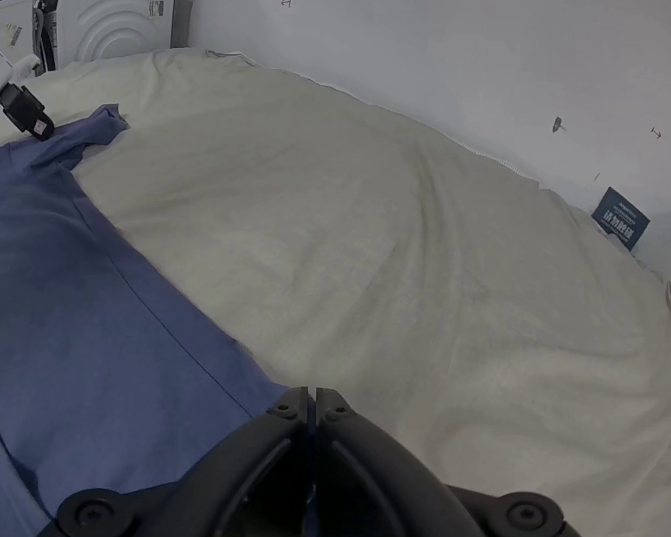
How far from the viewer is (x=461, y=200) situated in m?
0.424

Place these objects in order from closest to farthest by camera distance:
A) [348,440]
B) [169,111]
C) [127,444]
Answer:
[348,440]
[127,444]
[169,111]

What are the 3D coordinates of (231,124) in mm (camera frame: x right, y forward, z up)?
(-164, 439, 231)

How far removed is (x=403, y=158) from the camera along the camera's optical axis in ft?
1.598

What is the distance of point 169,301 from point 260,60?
3.899ft

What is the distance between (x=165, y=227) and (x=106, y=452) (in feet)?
0.644

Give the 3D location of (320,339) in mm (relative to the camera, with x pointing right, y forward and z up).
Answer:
(-11, 213, -50)

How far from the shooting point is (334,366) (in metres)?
0.201

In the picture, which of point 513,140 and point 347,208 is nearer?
point 347,208

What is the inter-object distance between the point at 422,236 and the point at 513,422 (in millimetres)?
209

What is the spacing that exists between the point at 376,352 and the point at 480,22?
0.891m

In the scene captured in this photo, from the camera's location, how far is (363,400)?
189 millimetres

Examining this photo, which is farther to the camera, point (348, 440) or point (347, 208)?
point (347, 208)

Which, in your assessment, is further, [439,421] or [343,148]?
[343,148]

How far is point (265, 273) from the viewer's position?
0.243 m

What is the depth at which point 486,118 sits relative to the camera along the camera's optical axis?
0.733 meters

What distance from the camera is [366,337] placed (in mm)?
223

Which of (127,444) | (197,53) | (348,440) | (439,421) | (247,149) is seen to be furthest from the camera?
(197,53)

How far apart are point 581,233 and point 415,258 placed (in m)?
0.503

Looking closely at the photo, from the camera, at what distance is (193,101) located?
491mm

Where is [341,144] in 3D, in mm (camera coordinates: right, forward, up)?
(11, 470, 200)

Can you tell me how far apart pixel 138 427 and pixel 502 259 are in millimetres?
385

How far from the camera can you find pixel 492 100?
69.8cm
